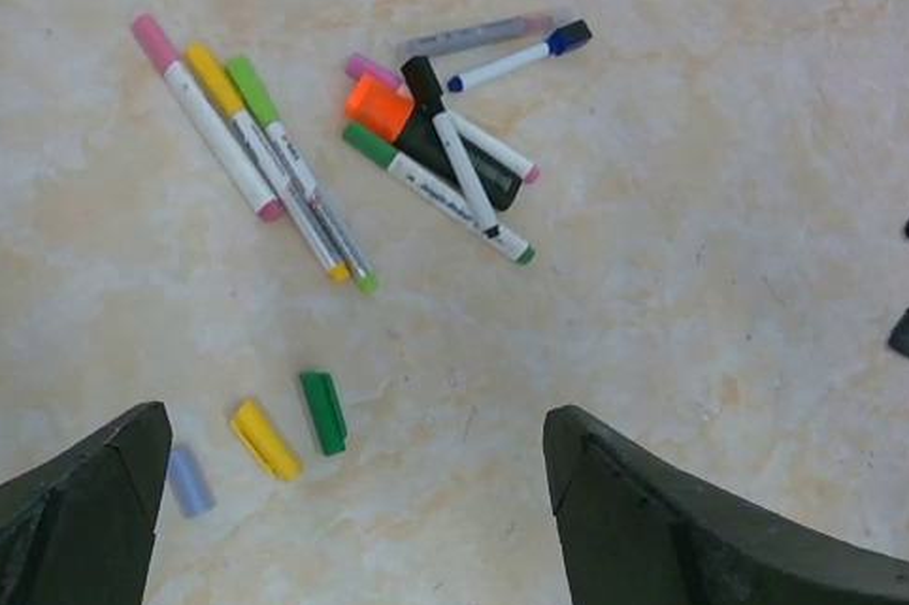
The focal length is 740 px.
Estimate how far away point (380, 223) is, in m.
0.391
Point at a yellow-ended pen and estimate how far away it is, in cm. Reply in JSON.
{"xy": [200, 57], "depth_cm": 37.3}
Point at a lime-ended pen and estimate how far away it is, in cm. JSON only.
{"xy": [242, 70], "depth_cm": 37.7}
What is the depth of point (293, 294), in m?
0.368
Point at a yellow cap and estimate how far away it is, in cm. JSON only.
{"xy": [251, 423], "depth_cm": 33.8}
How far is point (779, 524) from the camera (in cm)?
8.8
